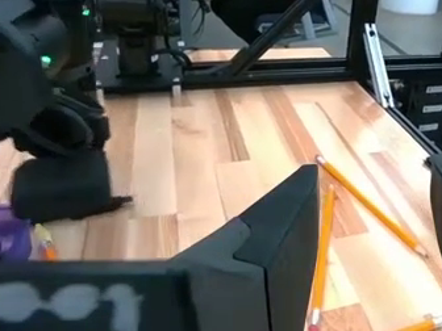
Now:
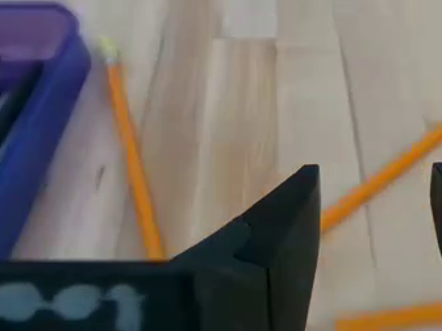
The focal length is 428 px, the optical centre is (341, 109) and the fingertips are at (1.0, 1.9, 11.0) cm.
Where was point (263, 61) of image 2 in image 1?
[168, 229]
